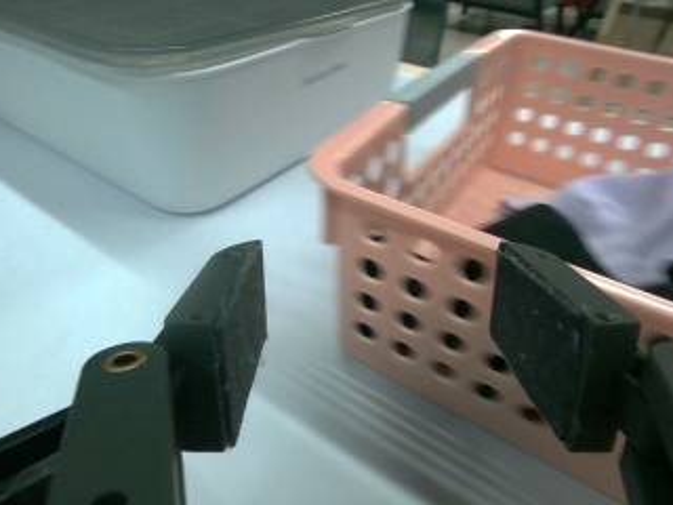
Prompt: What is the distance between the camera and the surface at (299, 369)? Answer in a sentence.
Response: The surface at (299, 369) has a depth from the camera of 7 inches.

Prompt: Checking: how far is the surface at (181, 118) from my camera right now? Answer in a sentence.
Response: The z-distance from the camera to the surface at (181, 118) is 8 inches.

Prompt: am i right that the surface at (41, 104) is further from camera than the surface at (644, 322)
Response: yes

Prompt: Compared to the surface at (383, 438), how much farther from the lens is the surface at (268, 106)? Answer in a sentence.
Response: Subtracting the depth of the surface at (383, 438) from that of the surface at (268, 106) gives 3 inches.

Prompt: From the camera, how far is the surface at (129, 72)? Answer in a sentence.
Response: The surface at (129, 72) sits 8 inches from the camera.

